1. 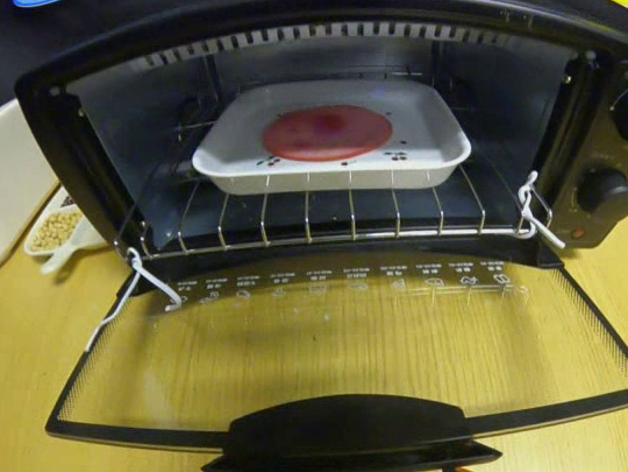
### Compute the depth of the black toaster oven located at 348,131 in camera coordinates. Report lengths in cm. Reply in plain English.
I'd estimate 24.0 cm.

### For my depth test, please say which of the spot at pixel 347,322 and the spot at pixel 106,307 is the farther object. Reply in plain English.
The spot at pixel 106,307, I'd say.

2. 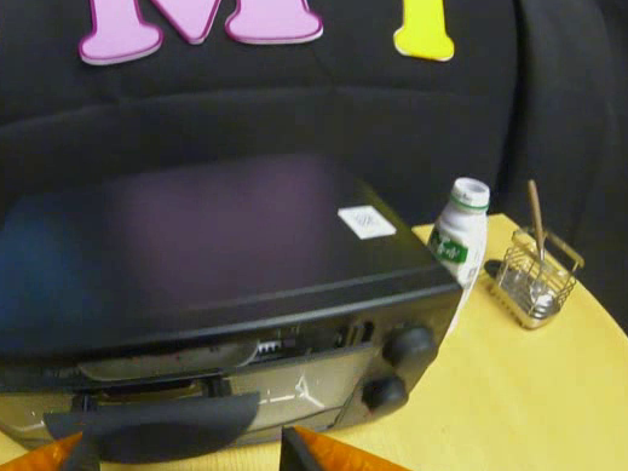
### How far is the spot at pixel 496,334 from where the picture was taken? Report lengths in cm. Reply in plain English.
The camera is 42.6 cm from the spot at pixel 496,334.

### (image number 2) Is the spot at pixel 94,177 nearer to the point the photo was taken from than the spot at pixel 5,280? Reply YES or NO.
NO.

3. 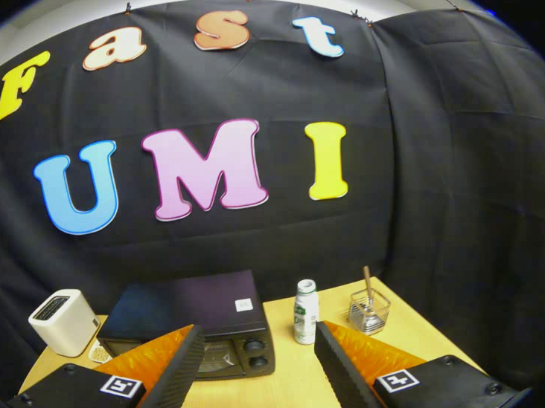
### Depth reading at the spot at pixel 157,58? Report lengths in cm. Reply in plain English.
It's about 67.9 cm away.

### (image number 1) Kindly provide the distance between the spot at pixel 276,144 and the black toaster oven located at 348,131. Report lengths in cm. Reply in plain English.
Best guess: 4.6 cm.

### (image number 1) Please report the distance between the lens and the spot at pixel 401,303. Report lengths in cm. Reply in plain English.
23.3 cm from the camera.

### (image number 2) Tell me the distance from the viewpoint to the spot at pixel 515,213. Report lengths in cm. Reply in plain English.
Maybe 98.6 cm.

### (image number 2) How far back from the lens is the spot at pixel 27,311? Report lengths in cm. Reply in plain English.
About 16.5 cm.

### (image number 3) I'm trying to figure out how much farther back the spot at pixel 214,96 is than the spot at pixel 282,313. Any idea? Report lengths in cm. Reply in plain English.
Roughly 13.3 cm farther from the camera.

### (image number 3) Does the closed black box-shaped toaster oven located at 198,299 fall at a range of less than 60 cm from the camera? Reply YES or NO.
YES.

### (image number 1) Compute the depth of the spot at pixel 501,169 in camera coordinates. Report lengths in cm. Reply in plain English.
The depth is 23.9 cm.

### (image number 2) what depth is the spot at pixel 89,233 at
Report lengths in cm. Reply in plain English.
Its depth is about 24.1 cm.

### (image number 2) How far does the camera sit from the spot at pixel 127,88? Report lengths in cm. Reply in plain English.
Approximately 52.9 cm.

